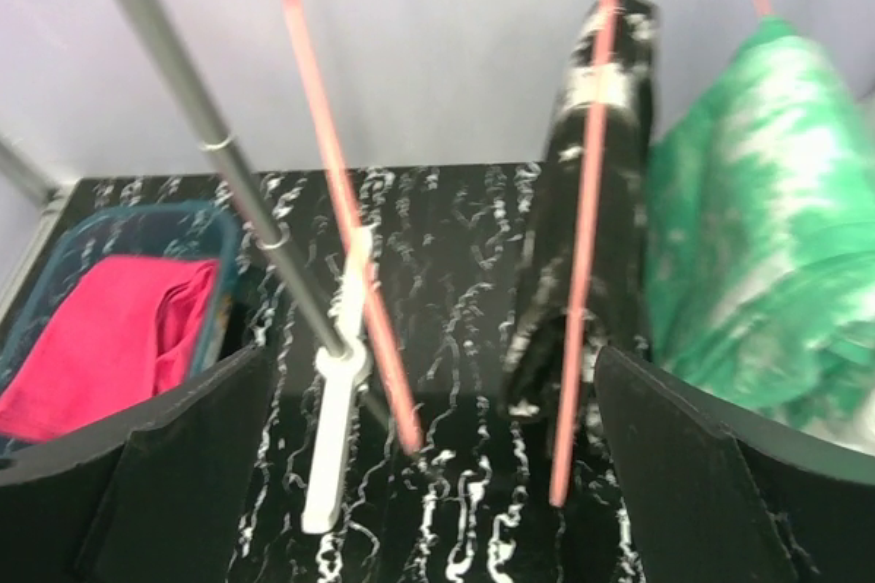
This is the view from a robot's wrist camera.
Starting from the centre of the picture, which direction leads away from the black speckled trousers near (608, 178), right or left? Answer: Left
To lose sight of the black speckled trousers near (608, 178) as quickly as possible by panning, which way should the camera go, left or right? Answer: Left
